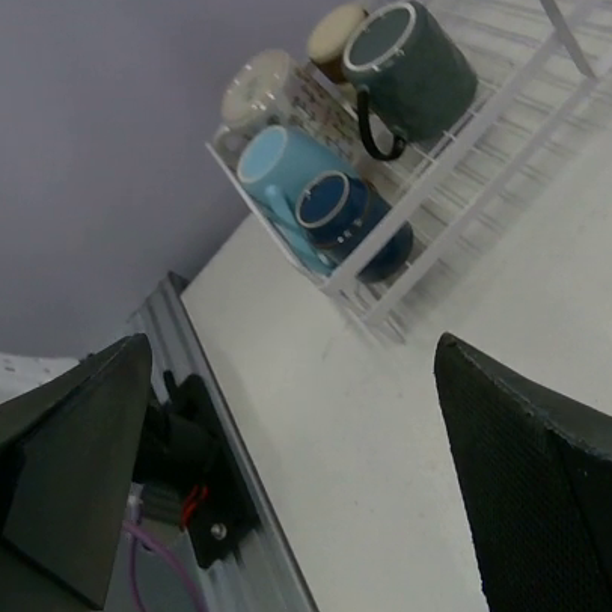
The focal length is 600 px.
To carry something from the light blue cup over to the dark grey mug, which direction in the camera image does the arm travel, right or left?
=> Right.
Which side edge, left or right, could the dark grey mug reach with the shorter sideways trip?
=> Right.
